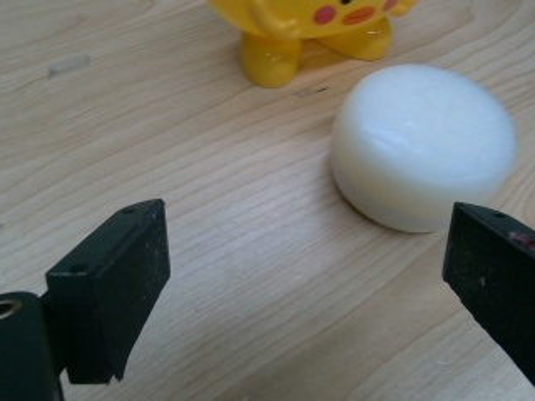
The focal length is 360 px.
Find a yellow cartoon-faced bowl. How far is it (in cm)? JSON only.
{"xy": [310, 34], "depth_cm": 16.1}
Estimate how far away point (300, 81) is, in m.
0.190
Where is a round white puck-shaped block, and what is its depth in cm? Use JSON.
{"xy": [422, 141], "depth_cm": 12.4}
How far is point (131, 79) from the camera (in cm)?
18.2
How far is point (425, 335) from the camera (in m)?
0.125
